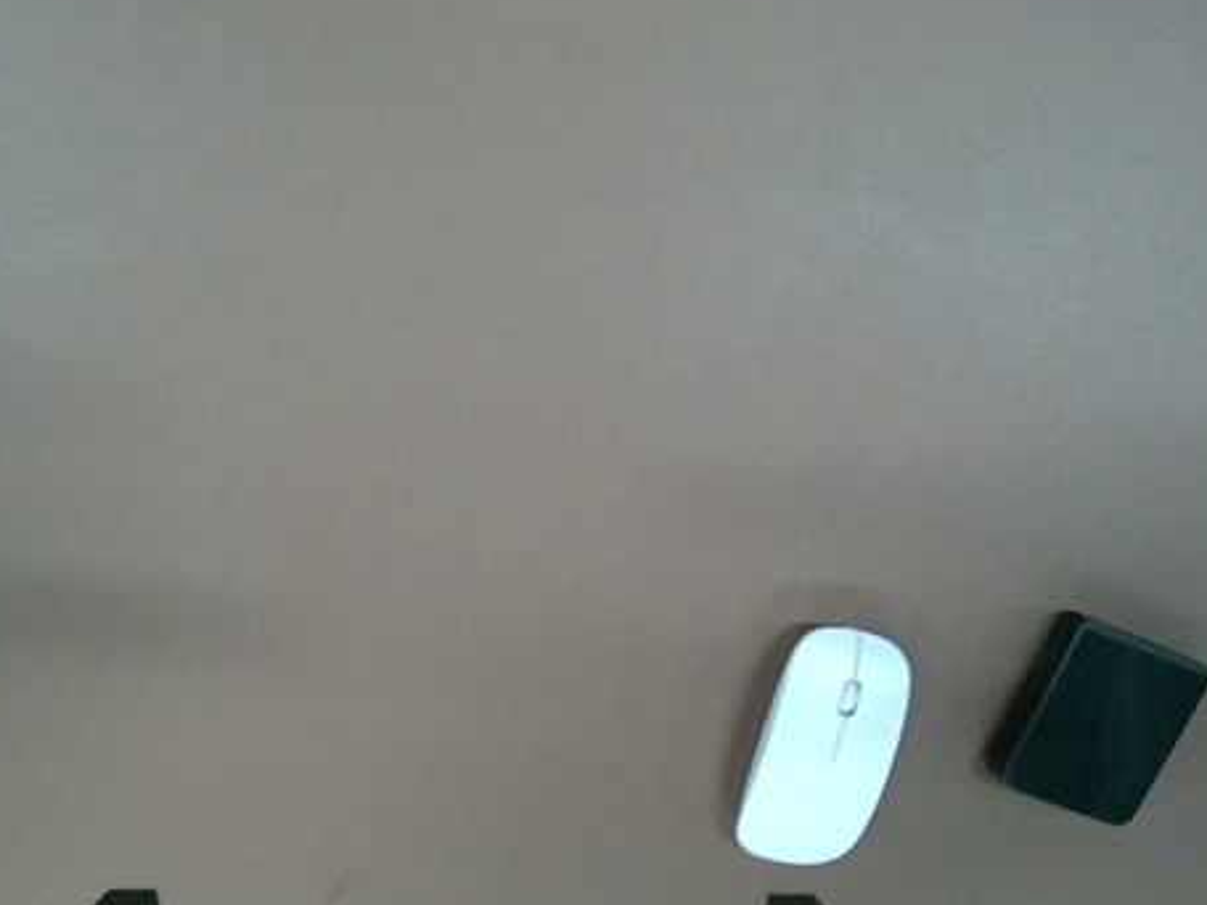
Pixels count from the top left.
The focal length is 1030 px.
Slicing the image top to bottom at a point between the phone and the mouse, would the phone be in the left or right half?
Answer:
right
Which way, right or left in the image, would the mouse be shoved if the phone were pushed straight into it?
Answer:
left
